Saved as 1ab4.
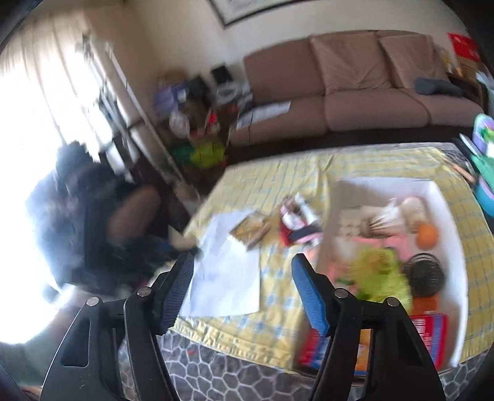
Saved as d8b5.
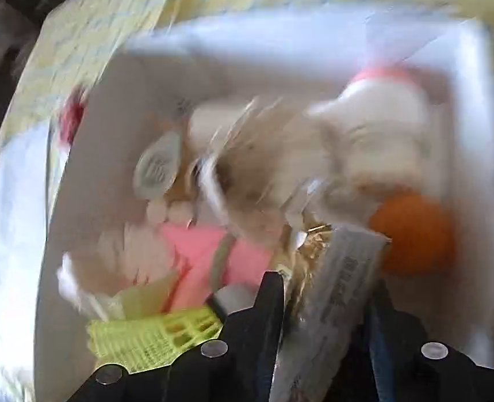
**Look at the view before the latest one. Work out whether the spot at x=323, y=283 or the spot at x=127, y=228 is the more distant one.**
The spot at x=127, y=228 is farther.

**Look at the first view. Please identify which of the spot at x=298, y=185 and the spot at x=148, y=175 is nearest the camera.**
The spot at x=298, y=185 sits closer.

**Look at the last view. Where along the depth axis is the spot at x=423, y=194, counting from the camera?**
Maybe 5.5 inches.

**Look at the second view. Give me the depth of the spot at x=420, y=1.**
It's roughly 7.5 inches from the lens.

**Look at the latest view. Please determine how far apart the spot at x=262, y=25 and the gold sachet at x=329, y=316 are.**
They're about 5.2 inches apart.

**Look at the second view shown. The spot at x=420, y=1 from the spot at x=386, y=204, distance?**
~6.1 inches

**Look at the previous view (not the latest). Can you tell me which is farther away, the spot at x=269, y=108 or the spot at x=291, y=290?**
Farther: the spot at x=269, y=108

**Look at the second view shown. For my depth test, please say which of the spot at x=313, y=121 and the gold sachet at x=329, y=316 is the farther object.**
The spot at x=313, y=121, by depth.

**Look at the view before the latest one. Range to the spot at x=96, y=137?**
The spot at x=96, y=137 sits about 42.0 inches away.

